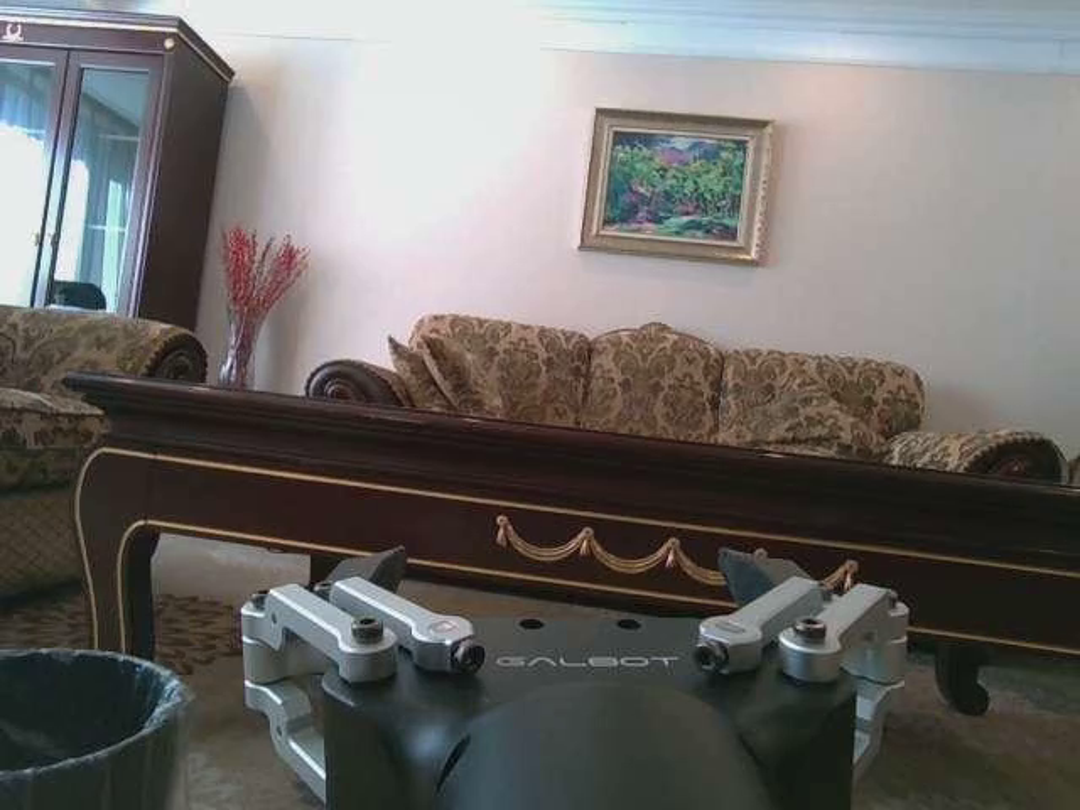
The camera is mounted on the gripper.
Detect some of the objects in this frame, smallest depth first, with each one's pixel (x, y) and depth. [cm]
- black trash can: [80, 729]; 55.9 cm
- brown patterned rug: [1021, 755]; 123.9 cm
- floral patterned sofa: [46, 432]; 128.6 cm
- patterned throw pillow: [409, 363]; 225.3 cm
- patterned throw pillow: [805, 417]; 235.7 cm
- floral patterned sofa: [652, 380]; 261.1 cm
- dark wooden cabinet: [110, 124]; 284.2 cm
- glass vase: [235, 372]; 290.7 cm
- framed landscape painting: [670, 184]; 293.9 cm
- red dried flower: [257, 279]; 300.0 cm

